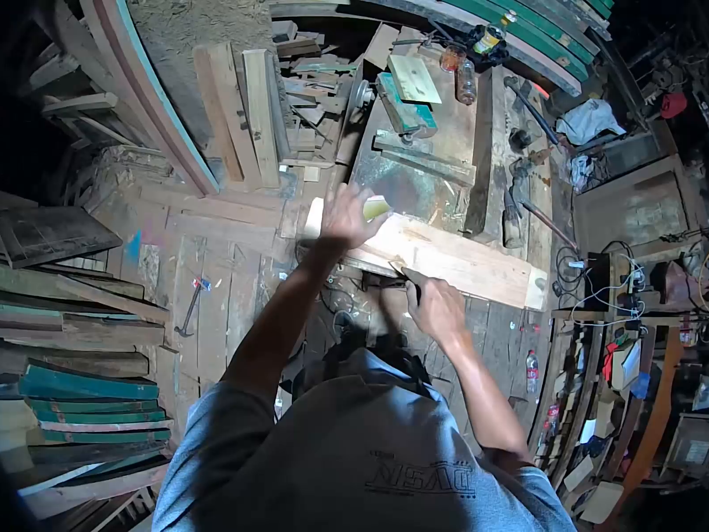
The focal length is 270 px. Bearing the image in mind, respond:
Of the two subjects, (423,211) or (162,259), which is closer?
(423,211)

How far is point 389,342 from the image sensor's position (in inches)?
52.96

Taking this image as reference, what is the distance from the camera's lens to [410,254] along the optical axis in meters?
0.558

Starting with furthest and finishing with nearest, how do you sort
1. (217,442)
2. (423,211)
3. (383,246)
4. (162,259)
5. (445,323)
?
(162,259) → (423,211) → (383,246) → (445,323) → (217,442)

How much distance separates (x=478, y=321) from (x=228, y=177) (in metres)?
1.569

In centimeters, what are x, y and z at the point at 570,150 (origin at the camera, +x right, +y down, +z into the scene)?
(180.4, -98.1, 160.2)

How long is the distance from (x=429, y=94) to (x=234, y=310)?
1.302 m

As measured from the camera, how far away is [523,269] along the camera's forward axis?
584 millimetres

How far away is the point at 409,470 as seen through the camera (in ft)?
0.690

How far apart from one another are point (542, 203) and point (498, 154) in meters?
0.272

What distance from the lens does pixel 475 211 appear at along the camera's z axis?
0.580 metres

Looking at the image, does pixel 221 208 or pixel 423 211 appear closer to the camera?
pixel 423 211

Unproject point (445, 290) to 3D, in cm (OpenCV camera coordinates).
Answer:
(15.1, 4.1, 43.6)

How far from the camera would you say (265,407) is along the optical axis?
259 mm

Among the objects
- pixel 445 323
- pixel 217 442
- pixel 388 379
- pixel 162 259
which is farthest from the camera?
pixel 162 259

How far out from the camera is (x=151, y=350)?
1.196 meters

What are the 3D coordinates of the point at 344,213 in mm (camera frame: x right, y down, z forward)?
(-20, -98, 507)

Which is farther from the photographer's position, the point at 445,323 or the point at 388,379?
the point at 388,379

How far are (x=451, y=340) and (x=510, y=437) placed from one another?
0.198 metres

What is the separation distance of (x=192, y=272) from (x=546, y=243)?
1.573 m

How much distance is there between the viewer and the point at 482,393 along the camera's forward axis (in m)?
0.353

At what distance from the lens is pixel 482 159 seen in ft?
1.967

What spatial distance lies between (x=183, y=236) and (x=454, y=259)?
136.3 centimetres
